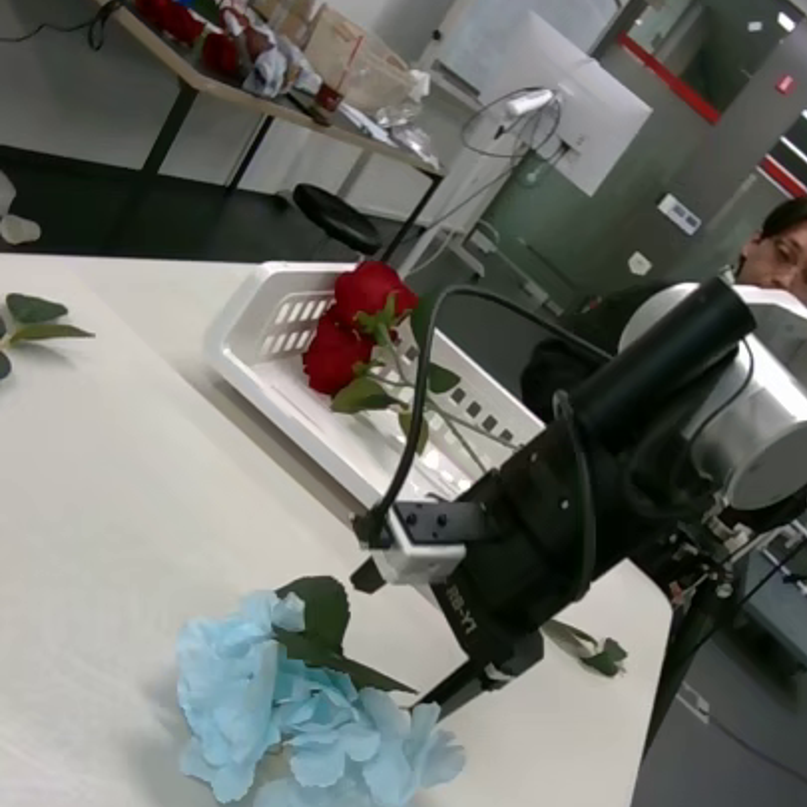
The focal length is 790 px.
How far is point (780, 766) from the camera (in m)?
2.819
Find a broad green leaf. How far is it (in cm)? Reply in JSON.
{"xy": [359, 393], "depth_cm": 83.6}
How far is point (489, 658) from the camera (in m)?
0.428
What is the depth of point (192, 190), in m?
3.264
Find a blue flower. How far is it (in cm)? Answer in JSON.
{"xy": [228, 682], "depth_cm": 42.2}
